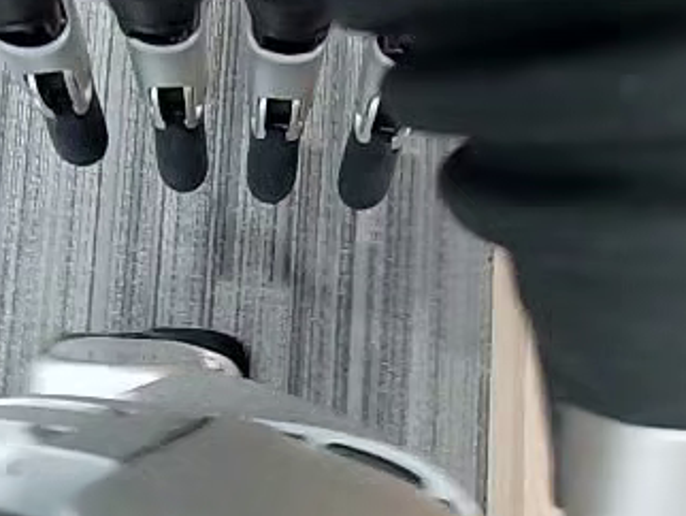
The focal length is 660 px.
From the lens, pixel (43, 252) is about 604 mm away.
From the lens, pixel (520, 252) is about 65 mm away.
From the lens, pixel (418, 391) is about 674 mm away.
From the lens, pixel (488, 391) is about 693 mm away.
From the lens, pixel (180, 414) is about 133 mm away.
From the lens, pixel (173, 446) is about 103 mm away.
